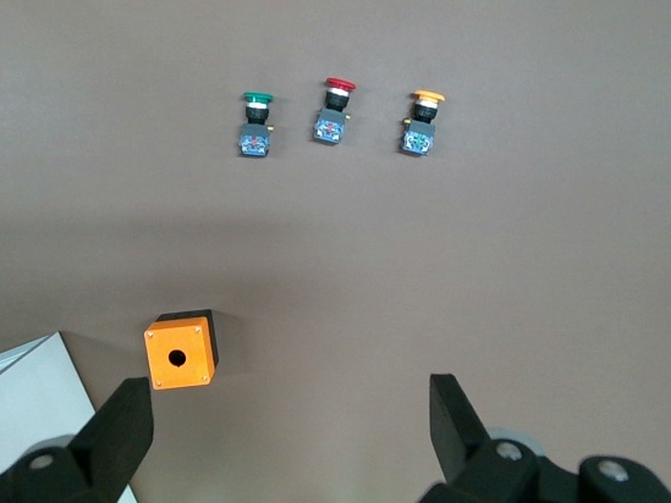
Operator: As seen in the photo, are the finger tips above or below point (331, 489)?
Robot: Above
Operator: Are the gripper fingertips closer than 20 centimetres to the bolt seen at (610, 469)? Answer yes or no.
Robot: Yes
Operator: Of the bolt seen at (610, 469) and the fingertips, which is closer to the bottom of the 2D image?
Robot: The bolt seen at (610, 469)
